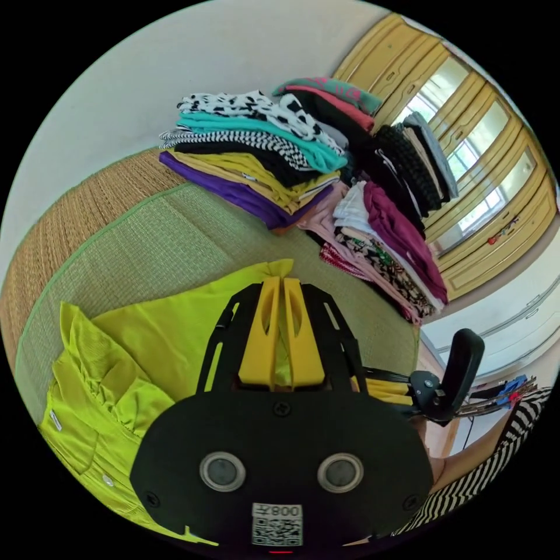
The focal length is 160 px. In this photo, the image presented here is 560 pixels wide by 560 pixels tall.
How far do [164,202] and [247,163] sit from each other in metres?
0.17

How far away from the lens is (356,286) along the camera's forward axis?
34.3cm

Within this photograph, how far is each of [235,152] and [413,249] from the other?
15.06 inches

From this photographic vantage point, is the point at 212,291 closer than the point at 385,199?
Yes

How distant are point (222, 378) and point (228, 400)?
0.044 feet

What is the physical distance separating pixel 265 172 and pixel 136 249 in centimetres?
23.3

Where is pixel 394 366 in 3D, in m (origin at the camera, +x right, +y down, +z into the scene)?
(0.253, 0.182, 0.291)

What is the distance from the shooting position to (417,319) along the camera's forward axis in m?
0.35

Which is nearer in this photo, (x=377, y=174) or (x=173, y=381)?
(x=173, y=381)

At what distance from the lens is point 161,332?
0.17 m

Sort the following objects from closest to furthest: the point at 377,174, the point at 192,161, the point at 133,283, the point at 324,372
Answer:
the point at 324,372
the point at 133,283
the point at 192,161
the point at 377,174

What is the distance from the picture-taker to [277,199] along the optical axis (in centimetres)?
24.3

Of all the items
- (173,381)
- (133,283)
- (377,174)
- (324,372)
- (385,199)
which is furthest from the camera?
(377,174)

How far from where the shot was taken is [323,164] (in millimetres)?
180

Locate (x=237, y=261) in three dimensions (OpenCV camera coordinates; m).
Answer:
(-0.070, -0.038, 0.254)

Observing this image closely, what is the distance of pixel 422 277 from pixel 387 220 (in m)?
0.16

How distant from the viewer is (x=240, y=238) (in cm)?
27.4

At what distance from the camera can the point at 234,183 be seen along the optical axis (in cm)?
25.9

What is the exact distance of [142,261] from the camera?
0.624ft

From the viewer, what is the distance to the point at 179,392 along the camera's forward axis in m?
0.14

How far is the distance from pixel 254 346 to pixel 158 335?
0.17 meters

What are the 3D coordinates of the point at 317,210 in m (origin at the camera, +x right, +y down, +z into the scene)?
(0.087, -0.179, 0.370)

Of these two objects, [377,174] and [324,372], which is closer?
[324,372]
